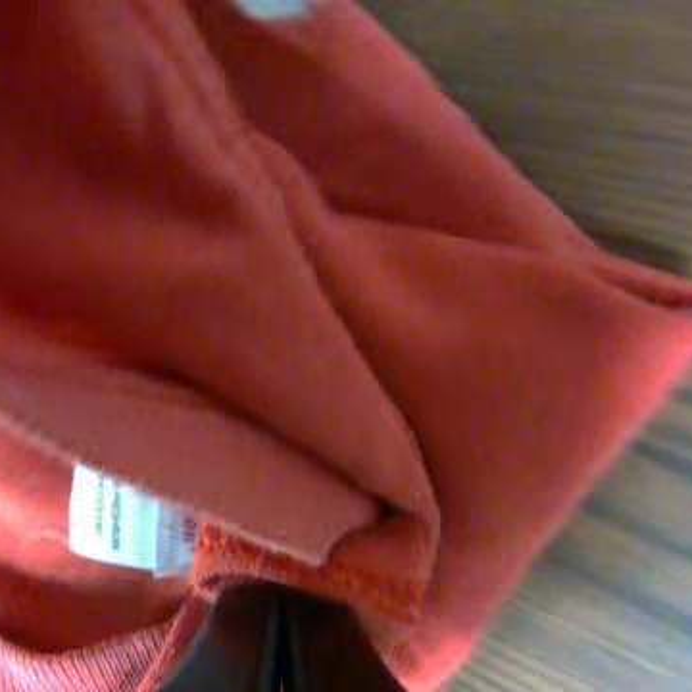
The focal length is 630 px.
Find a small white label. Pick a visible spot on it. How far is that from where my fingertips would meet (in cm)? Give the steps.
Where the fingertips would meet: pixel (279, 573), depth ≈ 9.5 cm
Small white label: pixel (118, 519), depth ≈ 10.1 cm
Ahead = object depth − fingertip depth = 10.1 − 9.5 = 0.6 cm
Right of the fingertips ≈ -2.6 cm
Down from the fingertips ≈ -0.6 cm
Straight-line distance = √(ahead² + right² + down²) = √(0.6² + (-2.6)² + (-0.6)²) = 2.7 cm
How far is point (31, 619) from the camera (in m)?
0.120
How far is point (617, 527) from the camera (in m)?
0.094
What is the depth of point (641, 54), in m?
0.088
